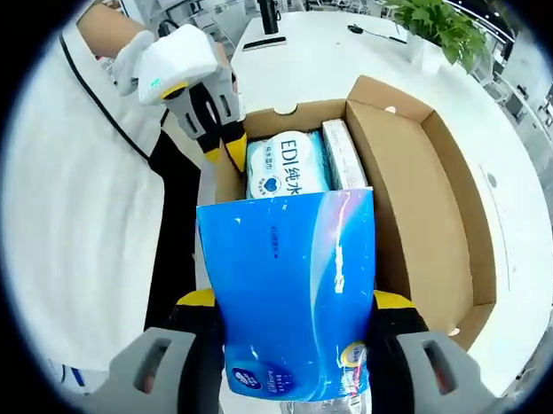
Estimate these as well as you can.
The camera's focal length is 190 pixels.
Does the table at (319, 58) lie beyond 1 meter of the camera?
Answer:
no
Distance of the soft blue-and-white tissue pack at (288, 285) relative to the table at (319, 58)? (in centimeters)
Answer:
around 57.9 centimeters
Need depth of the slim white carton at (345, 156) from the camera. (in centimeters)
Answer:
around 19.0 centimeters
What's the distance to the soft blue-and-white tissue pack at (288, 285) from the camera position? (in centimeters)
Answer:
around 7.7 centimeters
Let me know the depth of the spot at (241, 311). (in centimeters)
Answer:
around 7.9 centimeters
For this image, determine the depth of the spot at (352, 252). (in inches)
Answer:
around 3.0 inches
